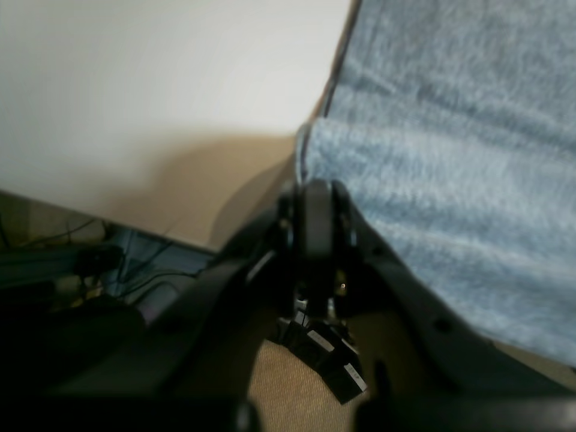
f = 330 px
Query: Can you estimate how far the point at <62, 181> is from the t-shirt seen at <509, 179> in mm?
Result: 272 mm
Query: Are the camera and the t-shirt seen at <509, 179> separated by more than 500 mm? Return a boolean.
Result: false
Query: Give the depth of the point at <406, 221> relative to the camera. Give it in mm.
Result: 192 mm
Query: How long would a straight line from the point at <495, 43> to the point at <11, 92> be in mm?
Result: 302 mm
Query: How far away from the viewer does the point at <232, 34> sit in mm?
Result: 204 mm
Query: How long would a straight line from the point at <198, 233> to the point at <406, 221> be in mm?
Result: 126 mm
